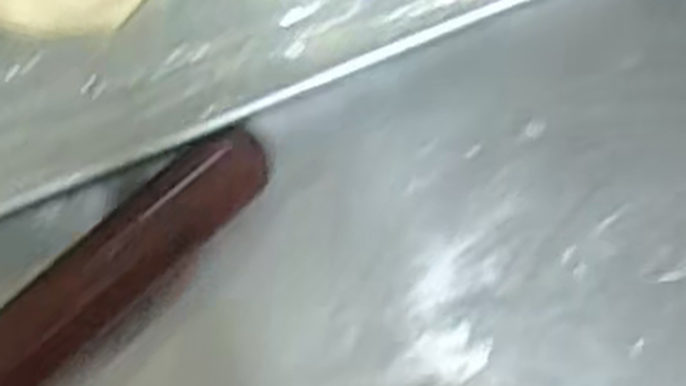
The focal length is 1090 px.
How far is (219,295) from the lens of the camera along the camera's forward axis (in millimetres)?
526

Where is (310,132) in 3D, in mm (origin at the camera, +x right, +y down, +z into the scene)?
(-16, -30, 545)

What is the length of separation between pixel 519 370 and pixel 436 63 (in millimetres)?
158

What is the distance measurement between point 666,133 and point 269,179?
206 mm

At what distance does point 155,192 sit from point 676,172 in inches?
10.41

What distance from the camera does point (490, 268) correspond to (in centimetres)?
54.5

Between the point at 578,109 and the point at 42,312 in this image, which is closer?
the point at 42,312

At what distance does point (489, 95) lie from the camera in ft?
1.848

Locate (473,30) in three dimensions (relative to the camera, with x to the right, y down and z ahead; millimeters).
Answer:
(67, -83, 566)

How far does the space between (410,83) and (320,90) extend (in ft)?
0.153

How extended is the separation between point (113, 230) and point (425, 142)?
0.162m

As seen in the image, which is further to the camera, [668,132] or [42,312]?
[668,132]

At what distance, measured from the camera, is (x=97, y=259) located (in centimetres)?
51.2

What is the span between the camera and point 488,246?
549mm

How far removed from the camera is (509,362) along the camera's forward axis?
531mm

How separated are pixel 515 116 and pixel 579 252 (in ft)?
0.247

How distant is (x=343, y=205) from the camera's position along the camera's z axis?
54.5 cm

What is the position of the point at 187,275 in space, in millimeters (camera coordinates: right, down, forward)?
(-75, 40, 525)

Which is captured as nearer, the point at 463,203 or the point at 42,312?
the point at 42,312

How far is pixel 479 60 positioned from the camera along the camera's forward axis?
56.4cm

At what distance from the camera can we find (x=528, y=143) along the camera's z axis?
0.564 meters
